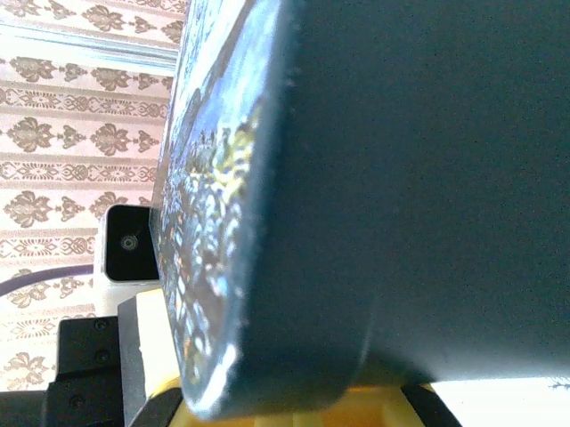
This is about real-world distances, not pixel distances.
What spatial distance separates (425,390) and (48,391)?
14.7 cm

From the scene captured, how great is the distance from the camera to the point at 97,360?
14.8cm

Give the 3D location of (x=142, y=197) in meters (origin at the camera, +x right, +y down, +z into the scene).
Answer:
(-0.294, -0.031, 0.705)

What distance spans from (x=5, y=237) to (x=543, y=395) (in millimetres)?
768

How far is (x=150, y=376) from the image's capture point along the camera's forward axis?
4.17 inches

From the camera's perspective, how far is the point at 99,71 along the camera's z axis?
0.711 meters

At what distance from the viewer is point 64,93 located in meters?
0.680

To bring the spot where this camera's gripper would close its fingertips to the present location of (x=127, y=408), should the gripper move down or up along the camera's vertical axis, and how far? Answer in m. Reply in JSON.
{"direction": "down", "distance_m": 0.035}

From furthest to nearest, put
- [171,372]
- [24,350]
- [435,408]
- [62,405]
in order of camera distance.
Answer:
1. [24,350]
2. [62,405]
3. [171,372]
4. [435,408]

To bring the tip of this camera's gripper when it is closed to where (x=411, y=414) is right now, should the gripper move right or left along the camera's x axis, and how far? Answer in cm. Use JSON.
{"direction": "right", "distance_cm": 1.8}

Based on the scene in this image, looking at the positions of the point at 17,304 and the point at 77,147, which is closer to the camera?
the point at 17,304

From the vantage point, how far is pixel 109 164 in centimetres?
69.2

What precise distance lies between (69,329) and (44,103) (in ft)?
2.261

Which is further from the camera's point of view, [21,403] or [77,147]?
[77,147]

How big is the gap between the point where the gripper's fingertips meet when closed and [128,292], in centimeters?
12.0

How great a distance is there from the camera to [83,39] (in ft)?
2.221

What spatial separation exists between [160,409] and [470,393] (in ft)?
0.337

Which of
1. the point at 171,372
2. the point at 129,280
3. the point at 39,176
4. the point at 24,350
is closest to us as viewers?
the point at 171,372

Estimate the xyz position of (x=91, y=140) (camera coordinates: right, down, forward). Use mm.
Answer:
(-391, -146, 686)

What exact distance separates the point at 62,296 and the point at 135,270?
1.868 feet

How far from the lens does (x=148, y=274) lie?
0.183 m

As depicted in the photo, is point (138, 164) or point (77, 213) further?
point (138, 164)

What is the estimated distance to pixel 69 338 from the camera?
0.485ft

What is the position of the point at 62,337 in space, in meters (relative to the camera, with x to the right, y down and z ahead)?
(-0.096, 0.053, 0.147)

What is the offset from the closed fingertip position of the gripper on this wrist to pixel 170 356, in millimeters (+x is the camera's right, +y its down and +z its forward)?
(-38, 10, 16)

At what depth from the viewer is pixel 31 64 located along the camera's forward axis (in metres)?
0.667

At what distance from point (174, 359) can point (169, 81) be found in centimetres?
77.1
